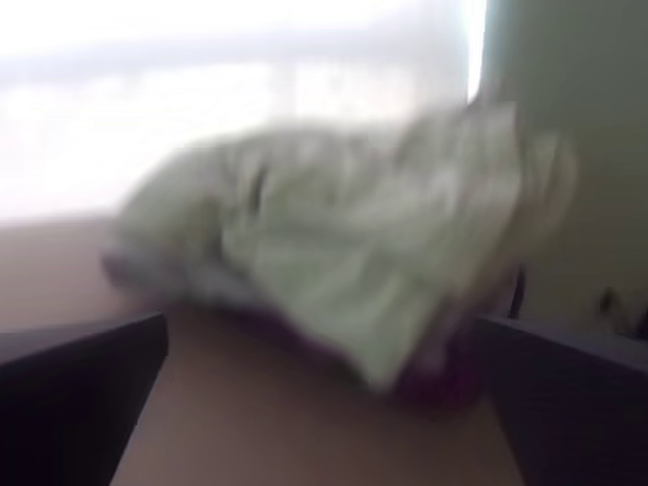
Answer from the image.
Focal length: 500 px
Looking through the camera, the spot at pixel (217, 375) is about 40.0 centimetres away.
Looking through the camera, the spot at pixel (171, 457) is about 30.8 centimetres away.
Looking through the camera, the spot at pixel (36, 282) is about 47.5 centimetres away.
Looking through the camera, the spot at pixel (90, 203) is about 70.8 centimetres away.
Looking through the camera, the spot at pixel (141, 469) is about 29.1 centimetres away.
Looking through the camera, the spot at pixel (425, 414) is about 38.5 centimetres away.
